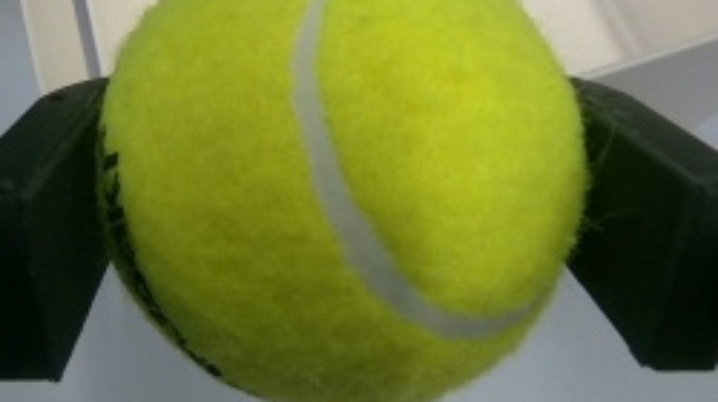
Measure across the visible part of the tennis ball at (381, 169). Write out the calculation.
True size ≈ 6.1 cm
Edge pixels: (104, 169), (584, 169)
Size in pixels = 584 - 104 = 480 px
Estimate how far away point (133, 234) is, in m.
0.08
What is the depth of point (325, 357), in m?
0.07
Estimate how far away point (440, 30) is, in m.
0.07
